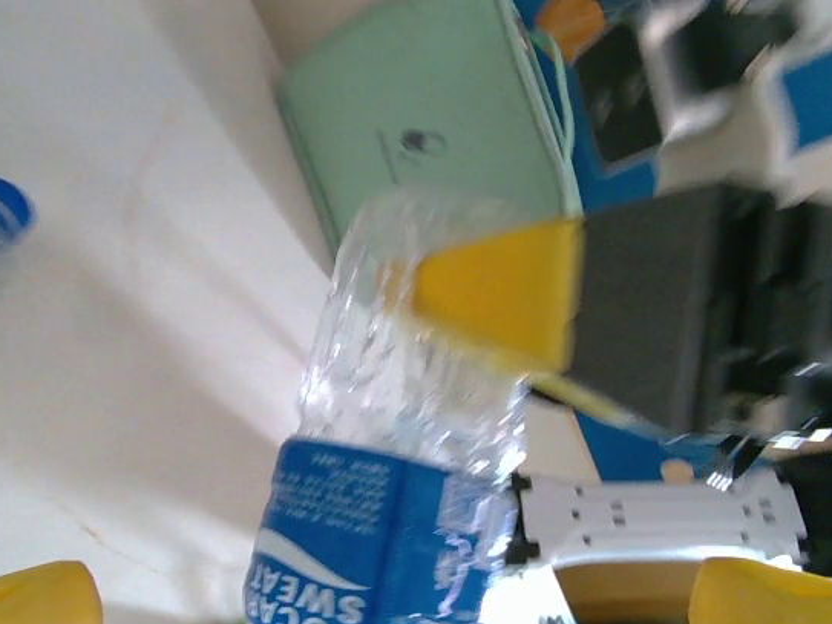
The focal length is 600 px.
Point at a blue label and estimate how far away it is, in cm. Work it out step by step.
Position in the image: (377, 551)
Opposite edges: (260, 530), (485, 592)
Span in the image = √((485 − 260)² + (592 − 530)²) = 233 px
Actual span ≈ 5.5 cm
Depth = focal length × actual span ÷ span in the image = 600 × 5.5 ÷ 233 = 14.2 cm
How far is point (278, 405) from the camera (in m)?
0.47
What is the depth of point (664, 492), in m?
0.42
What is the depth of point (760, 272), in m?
0.14
